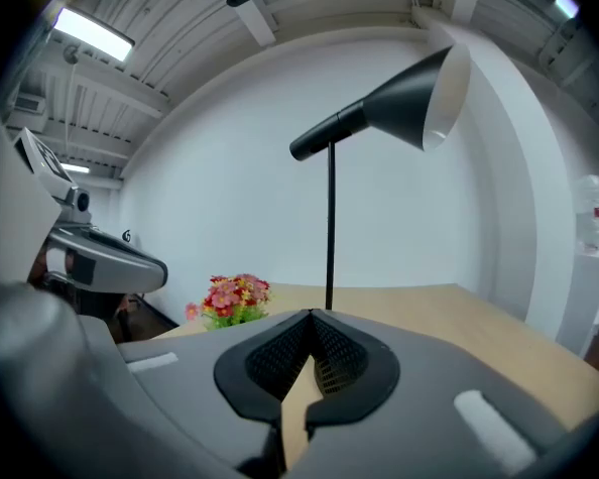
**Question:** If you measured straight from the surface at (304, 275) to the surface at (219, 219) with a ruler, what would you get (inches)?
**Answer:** 27 inches

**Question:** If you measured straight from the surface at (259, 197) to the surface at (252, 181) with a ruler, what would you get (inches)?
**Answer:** 5 inches

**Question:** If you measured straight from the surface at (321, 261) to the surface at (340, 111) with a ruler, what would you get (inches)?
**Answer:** 25 inches

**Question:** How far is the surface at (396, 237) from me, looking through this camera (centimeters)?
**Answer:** 61 centimeters

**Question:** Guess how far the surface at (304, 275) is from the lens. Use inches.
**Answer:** 30 inches

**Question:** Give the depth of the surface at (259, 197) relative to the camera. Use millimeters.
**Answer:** 858 millimeters

